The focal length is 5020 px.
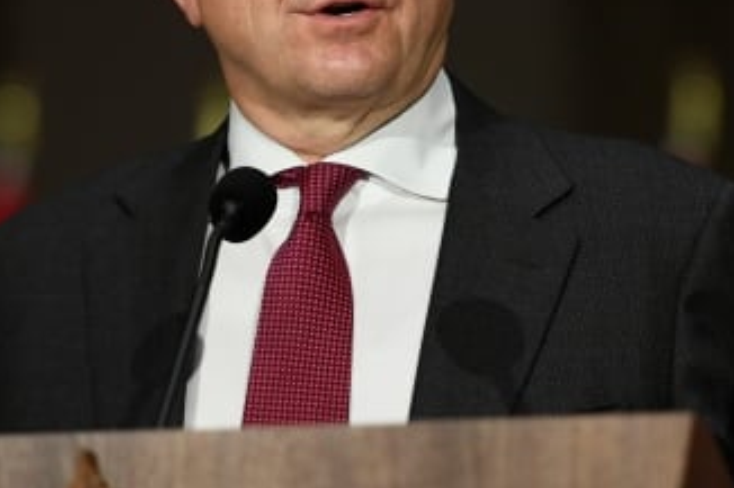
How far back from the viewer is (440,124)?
15.8 ft

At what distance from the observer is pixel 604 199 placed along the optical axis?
4.59 meters

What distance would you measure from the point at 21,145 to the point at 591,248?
24.4 ft

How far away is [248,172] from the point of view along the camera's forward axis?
13.3 feet

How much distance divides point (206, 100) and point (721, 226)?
22.5 ft

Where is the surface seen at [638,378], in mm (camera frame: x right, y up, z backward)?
(236, -118, -4372)

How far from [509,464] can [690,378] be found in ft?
3.87

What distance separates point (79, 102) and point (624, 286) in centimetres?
814

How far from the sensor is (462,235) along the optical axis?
4494 millimetres

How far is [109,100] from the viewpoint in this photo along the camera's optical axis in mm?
12530

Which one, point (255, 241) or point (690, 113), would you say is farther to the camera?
point (690, 113)

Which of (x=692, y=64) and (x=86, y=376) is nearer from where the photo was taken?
(x=86, y=376)

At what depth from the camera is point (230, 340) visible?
178 inches

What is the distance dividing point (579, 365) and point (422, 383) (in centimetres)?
15

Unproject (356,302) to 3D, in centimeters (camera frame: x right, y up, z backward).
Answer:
(-1, -5, -447)

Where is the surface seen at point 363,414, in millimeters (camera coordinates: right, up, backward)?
(-3, -148, -4348)

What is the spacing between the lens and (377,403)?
4.35 metres

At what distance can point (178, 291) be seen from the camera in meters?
4.69

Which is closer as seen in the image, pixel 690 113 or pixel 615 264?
pixel 615 264

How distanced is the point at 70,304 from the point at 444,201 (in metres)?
0.38

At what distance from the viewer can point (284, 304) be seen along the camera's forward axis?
14.6 feet
